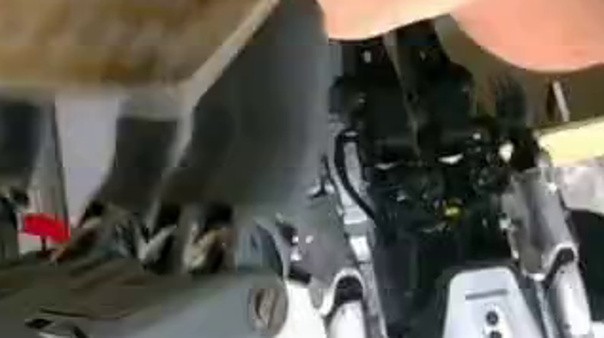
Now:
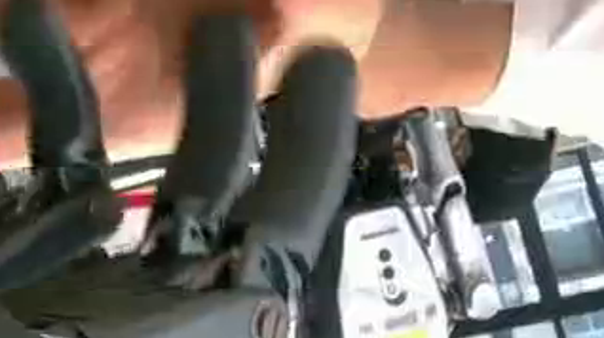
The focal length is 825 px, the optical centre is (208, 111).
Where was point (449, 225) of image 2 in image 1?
[560, 294]
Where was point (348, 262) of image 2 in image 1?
[452, 322]
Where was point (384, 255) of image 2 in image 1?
[491, 318]
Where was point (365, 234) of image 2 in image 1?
[471, 293]
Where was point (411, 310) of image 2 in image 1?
out of view
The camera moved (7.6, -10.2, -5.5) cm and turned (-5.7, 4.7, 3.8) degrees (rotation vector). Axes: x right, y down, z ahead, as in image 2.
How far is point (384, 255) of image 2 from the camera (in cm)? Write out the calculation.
Match in image 1: (491, 318)
Lens distortion: small
Corrected for the turn = (491, 318) rotated by (5.7, -4.7, -3.8) degrees = (423, 213)
Disparity in y = 213 - 255 = -42 px
Pixels from centre = 213 - 111 = 102 px
Depth = (focal length * move down - pixels from centre * move ahead) / disparity = (825 * (-10.2) - 102 * (-5.5)) / (-42) = (-8415 - (-561)) / (-42) = -7854 / (-42) = 187.0 cm
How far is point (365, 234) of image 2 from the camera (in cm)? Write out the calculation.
Match in image 1: (471, 293)
Lens distortion: small
Corrected for the turn = (471, 293) rotated by (5.7, -4.7, -3.8) degrees = (403, 191)
Disparity in y = 191 - 234 = -43 px
Pixels from centre = 191 - 111 = 80 px
Depth = (focal length * move down - pixels from centre * move ahead) / disparity = (825 * (-10.2) - 80 * (-5.5)) / (-43) = (-8415 - (-440)) / (-43) = -7975 / (-43) = 185.5 cm
